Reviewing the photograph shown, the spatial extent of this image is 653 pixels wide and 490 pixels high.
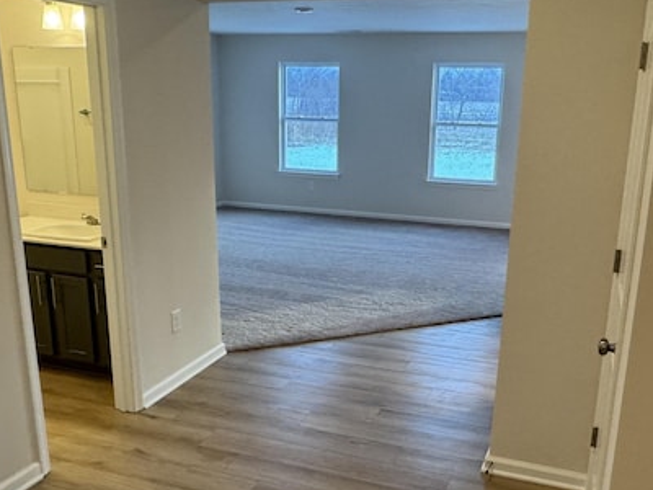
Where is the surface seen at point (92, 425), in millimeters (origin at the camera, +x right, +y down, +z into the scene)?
(-1236, 956, 3422)

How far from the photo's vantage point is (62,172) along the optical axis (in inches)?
164

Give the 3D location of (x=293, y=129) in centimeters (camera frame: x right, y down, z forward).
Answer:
(-49, -169, 965)

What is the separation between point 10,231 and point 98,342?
1325 mm

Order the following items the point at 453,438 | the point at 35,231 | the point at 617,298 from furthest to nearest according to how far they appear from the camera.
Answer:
the point at 35,231 > the point at 453,438 > the point at 617,298

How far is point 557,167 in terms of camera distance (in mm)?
2585

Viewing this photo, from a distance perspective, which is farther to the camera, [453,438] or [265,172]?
[265,172]

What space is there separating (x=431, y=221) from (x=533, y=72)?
646 centimetres

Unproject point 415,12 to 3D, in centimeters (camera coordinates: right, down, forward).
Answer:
(85, -221, 623)

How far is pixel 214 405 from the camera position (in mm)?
3647

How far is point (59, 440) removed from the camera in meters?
3.27

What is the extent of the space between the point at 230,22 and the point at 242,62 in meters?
2.08

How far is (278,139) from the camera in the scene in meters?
9.69

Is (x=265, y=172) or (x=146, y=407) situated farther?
(x=265, y=172)

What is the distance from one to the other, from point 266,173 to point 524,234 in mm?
7480

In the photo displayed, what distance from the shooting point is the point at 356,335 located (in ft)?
15.7

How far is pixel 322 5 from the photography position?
5683mm

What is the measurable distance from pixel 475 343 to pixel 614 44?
2636 millimetres

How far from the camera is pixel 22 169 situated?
4229 millimetres

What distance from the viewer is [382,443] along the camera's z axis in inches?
127

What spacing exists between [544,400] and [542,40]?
5.01 feet

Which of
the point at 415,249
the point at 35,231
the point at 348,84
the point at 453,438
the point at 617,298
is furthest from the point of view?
the point at 348,84

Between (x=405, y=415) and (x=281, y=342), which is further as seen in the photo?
(x=281, y=342)
